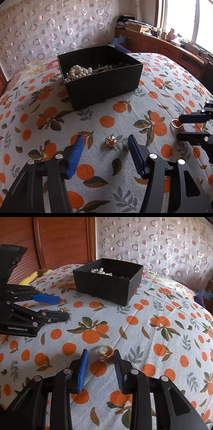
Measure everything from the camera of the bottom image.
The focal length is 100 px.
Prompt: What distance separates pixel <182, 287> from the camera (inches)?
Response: Roughly 35.9 inches from the viewpoint.

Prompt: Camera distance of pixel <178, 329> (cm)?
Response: Its depth is about 15.9 centimeters.

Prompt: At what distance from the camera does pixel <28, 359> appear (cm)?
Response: The camera is 11.5 centimeters from pixel <28, 359>.

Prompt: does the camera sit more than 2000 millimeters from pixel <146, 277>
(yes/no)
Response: no

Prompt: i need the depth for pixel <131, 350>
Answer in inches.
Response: Somewhere near 5.3 inches.

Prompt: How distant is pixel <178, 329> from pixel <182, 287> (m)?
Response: Around 1.180 meters.

